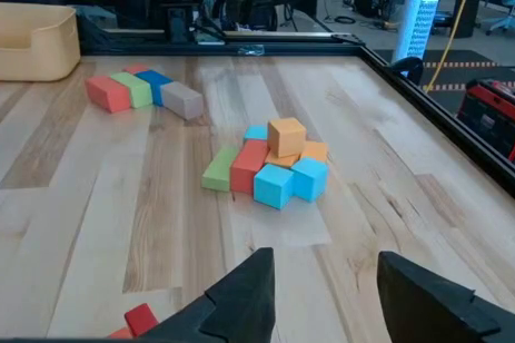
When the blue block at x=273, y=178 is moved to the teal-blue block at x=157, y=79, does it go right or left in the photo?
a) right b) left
b) left
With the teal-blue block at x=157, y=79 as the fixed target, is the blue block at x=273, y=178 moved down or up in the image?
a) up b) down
a) up
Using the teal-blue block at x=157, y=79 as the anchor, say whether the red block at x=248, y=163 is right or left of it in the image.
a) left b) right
b) right
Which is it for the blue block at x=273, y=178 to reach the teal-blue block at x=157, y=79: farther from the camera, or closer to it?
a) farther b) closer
a) farther
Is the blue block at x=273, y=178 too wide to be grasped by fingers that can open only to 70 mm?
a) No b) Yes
a) No
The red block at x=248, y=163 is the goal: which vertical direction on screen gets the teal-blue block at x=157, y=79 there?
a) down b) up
a) down
